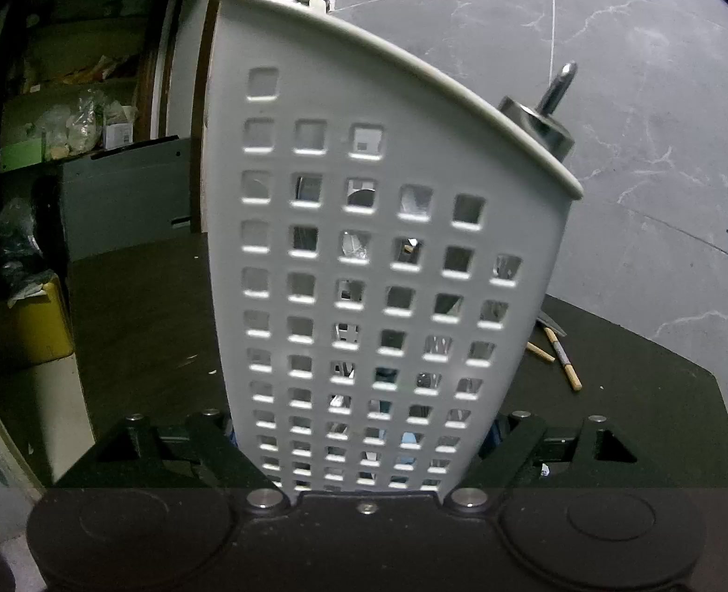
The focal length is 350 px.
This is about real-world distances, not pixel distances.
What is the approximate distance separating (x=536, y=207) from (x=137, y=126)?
1.992m

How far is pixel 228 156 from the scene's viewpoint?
6.2 centimetres

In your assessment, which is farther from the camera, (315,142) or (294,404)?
(294,404)

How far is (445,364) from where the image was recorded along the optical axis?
0.079m

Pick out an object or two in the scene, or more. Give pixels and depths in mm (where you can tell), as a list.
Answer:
- metal utensil handle (555, 92)
- dark table (145, 327): 243 mm
- grey marbled wall (644, 131): 279 mm
- white perforated utensil holder (364, 271): 71 mm
- yellow box (33, 323)

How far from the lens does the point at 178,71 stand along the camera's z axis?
3.958ft

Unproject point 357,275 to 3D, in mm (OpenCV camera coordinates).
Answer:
(-1, -4, 71)

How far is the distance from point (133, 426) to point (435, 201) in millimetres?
100

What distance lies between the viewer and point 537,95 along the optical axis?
36.1 centimetres

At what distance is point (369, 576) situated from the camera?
0.123 ft

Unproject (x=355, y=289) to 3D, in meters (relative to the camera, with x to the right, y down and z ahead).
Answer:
(-0.002, -0.001, 0.075)

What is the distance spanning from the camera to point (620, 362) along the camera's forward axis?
27.7 centimetres

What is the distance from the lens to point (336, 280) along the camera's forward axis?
2.84 inches

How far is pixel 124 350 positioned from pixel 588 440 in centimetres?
27.5

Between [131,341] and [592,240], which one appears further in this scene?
[592,240]

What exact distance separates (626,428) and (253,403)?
0.827 ft

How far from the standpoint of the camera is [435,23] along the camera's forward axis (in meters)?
0.417

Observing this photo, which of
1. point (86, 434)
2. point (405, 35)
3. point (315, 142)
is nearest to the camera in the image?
point (315, 142)
